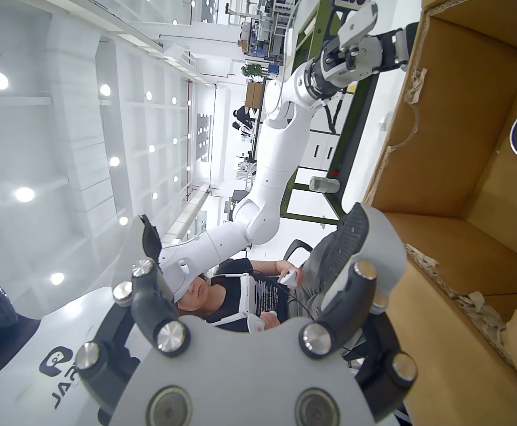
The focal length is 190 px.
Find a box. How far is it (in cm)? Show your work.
Location: (253, 90)
Edge pixels: (252, 107), (256, 82)
Apparent size = sqrt((256 - 252)^2 + (107 - 82)^2) = 25 px
Real size: about 20.9 cm
Distance from the camera = focal length * real size / apparent size = 190 * 20.9 / 25 = 158.8 cm
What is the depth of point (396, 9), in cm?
39.9
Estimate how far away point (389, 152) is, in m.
0.234
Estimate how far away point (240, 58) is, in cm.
493.0
